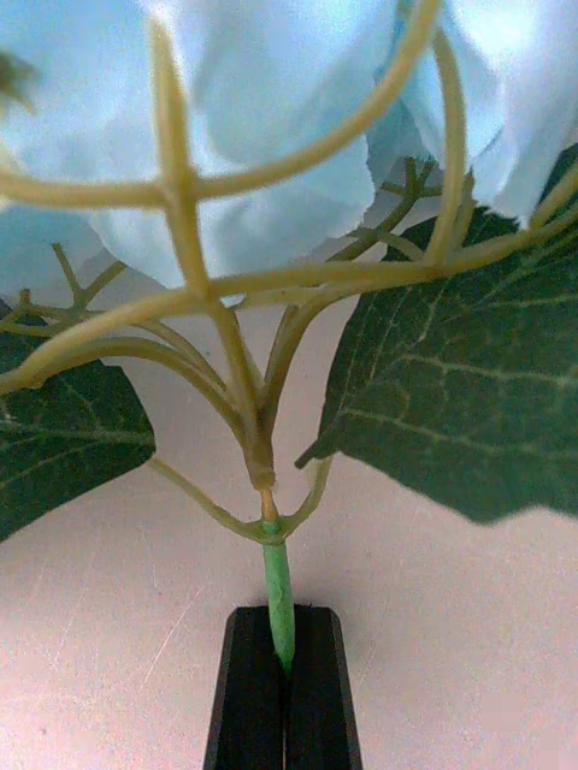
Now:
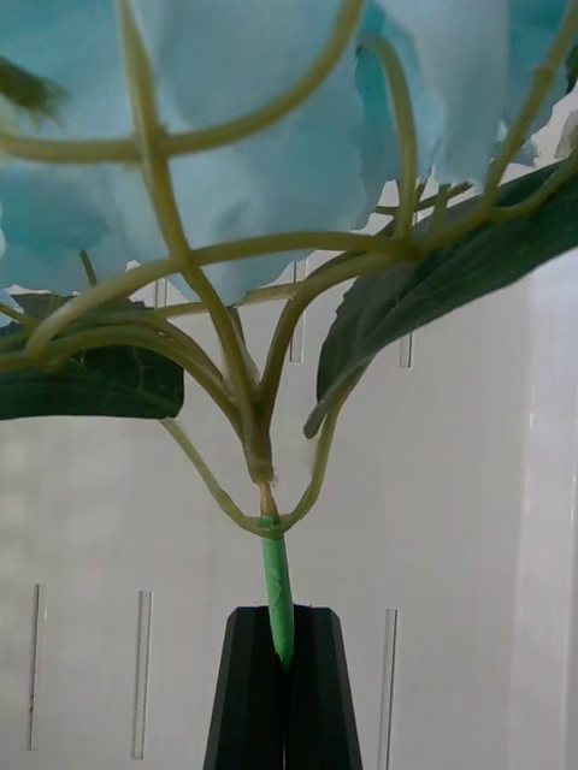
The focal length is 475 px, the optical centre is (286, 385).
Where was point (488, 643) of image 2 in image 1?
out of view
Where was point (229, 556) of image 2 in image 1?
out of view
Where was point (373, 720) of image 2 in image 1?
out of view
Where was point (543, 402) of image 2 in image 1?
out of view
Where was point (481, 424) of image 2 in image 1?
out of view
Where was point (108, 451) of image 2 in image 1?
out of view
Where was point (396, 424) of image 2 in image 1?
out of view
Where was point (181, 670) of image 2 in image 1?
out of view
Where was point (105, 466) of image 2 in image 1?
out of view
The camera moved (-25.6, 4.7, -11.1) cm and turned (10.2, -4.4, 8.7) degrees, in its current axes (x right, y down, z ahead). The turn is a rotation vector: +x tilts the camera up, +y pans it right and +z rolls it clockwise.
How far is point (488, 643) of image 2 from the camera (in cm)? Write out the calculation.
Match in image 1: out of view, so can't triangulate
Depth ≈ 20.2 cm
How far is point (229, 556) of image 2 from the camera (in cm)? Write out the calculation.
Match in image 1: out of view, so can't triangulate
Depth ≈ 20.7 cm
